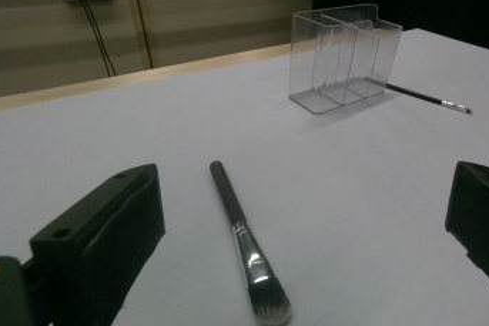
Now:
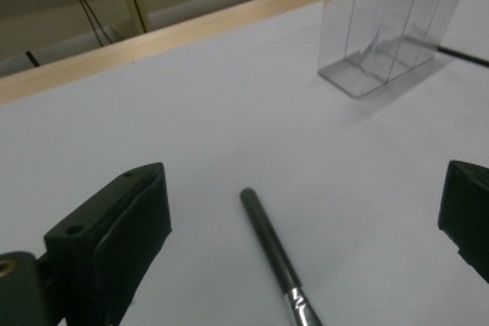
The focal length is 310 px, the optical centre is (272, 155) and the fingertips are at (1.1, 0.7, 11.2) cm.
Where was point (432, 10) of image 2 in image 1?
[374, 51]
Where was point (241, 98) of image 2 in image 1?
[223, 111]
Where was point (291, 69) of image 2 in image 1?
[267, 95]
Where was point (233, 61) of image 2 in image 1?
[219, 87]
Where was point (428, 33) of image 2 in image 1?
[374, 69]
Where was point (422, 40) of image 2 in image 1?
[373, 78]
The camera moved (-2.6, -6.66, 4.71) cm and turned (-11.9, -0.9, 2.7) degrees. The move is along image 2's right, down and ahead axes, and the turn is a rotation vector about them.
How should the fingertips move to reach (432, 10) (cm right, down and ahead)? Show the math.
Same point in image 1: (374, 51)
Lens distortion: small
Without the rotation = (374, 51) rotated by (11.9, 0.9, -2.7) degrees = (383, -34)
Shift in x = 383 − 432 = -49 px
Pixels from centre = 383 − 272 = 111 px
Depth = (focal length × move right − pixels from centre × move ahead) / shift = (310 × (-2.6) − 111 × 4.71) / (-49) = (-806 − 522.81) / (-49) = -1328.81 / (-49) = 27.1 cm
Right of the camera ≈ 14.2 cm
Down from the camera ≈ -12.8 cm
From the fingertips = (right, down, depth) − fingertips = (14.2, -12.8, 27.1) − (1.1, 0.7, 11.2) = (13.1, -13.5, 15.9) cm
Between the fingers? no
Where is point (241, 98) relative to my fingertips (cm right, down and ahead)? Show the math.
Same point in image 1: (223, 111)
Lens distortion: small
Without the rotation = (223, 111) rotated by (11.9, 0.9, -2.7) degrees = (222, 45)
Shift in y = 45 − 98 = -53 px
Pixels from centre = 45 − 155 = -110 px
Depth = (focal length × move down − pixels from centre × move ahead) / shift = (310 × (-6.66) − (-110) × 4.71) / (-53) = (-2064.6 − (-518.1)) / (-53) = -1546.5 / (-53) = 29.2 cm
Right of the camera = (x − centre x) × depth / focal length = (241 − 272) × 29.2 / 310 = -2.9 cm
Down from the camera = (y − centre y) × depth / focal length = (98 − 155) × 29.2 / 310 = -5.4 cm
From the fingertips = (right, down, depth) − fingertips = (-2.9, -5.4, 29.2) − (1.1, 0.7, 11.2) = (-4.0, -6.1, 18.0) cm
Between the fingers? no
